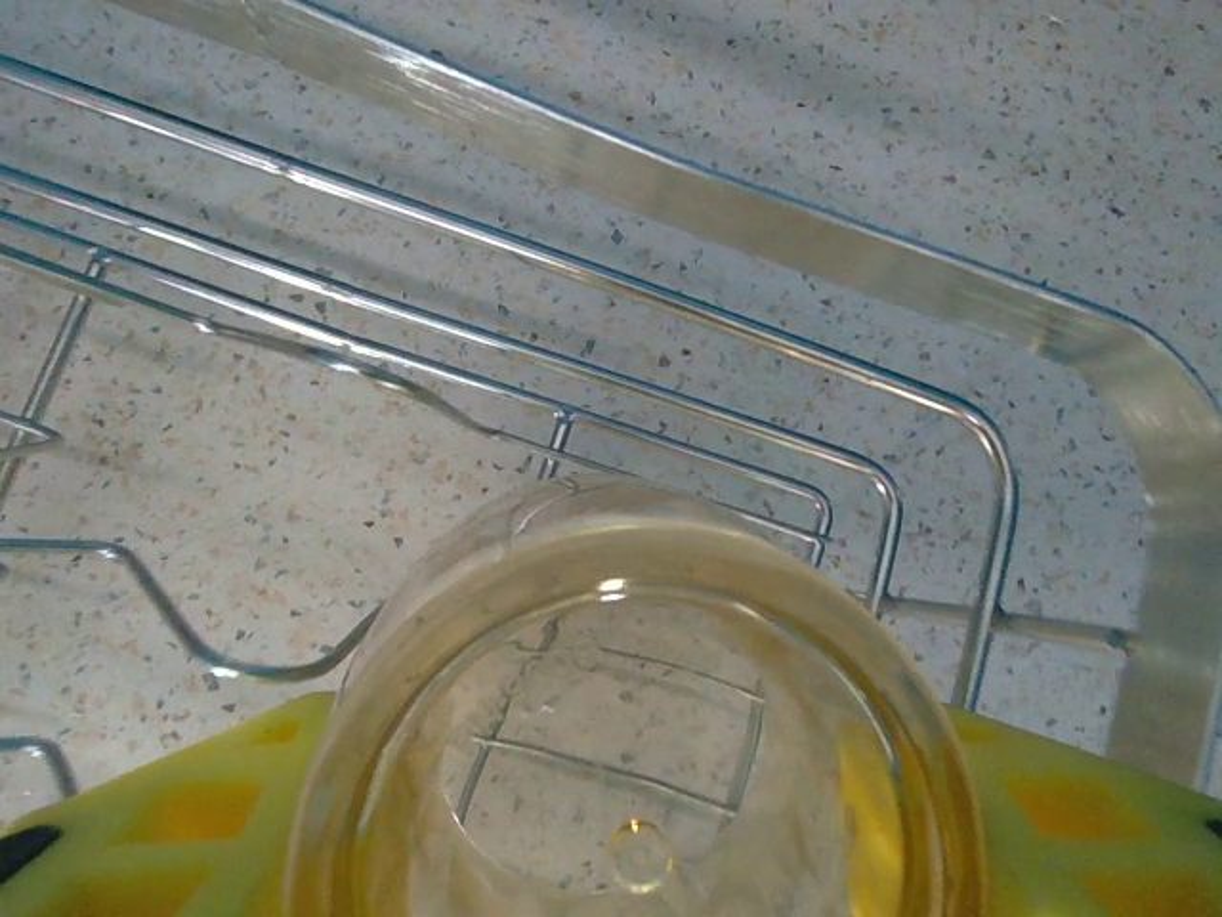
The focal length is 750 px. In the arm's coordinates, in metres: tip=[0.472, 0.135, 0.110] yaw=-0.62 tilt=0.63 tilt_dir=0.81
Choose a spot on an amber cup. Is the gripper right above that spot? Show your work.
Amber cup: at (631, 707)
Where the gripper would land: (587, 668)
Error right in the picture ≈ 0.011 m
Error up in the picture ≈ -0.010 m
Picture right, in the arm's axes = (cos(yaw), sin(yaw)) = (cos(-0.62), sin(-0.62)) = (0.814, -0.581)
Picture up, in the arm's axes = (-sin(yaw), cos(yaw)) = (0.581, 0.814)
Move = error right × picture right + error up × picture up = 0.011 × (0.814, -0.581) + (-0.010) × (0.581, 0.814) = (0.003, -0.015) m
New position = tip + move = (0.472, 0.135) + (0.003, -0.015) = (0.475, 0.120) m
Length of the move = √(0.003² + (-0.015)²) = 0.015 m
Lined up (within 0.02 m)? 0.015 < 0.02, so yes
